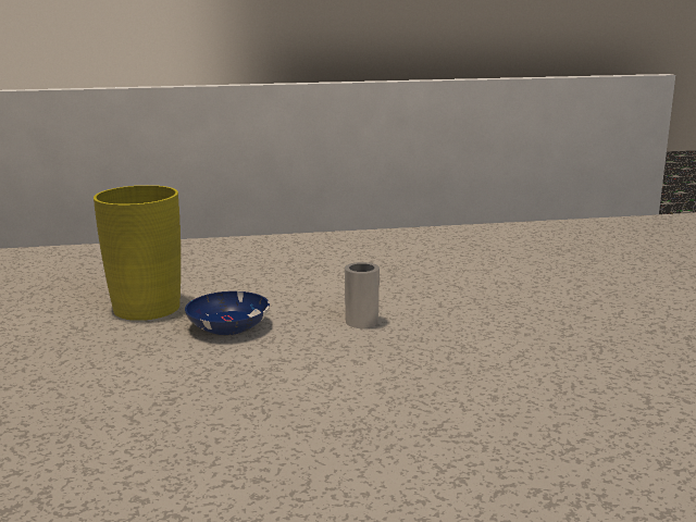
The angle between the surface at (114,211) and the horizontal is 90°.
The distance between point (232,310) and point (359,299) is 5 inches.
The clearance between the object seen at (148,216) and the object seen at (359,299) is 7 inches.
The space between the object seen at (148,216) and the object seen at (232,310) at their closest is 1 inch.
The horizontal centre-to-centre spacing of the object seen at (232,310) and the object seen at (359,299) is 5 inches.
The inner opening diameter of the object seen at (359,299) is 1 inch.
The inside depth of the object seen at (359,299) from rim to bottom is 2 inches.
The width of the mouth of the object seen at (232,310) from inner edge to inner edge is 3 inches.
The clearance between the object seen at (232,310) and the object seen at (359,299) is 3 inches.
